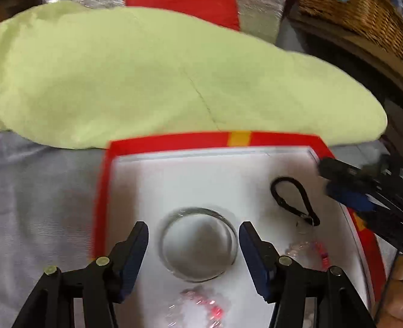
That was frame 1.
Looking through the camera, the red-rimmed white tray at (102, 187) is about 14.0 cm away.
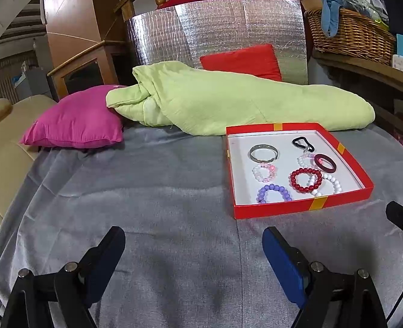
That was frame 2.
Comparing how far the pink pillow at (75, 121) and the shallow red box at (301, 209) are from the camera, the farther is the pink pillow.
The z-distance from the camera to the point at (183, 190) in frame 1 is 17.2 cm.
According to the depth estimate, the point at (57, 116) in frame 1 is 16.2 cm from the camera.
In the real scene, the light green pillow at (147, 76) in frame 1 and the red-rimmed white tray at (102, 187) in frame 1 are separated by 12.0 cm, point to point.
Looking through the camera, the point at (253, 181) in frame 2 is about 32.5 cm away.
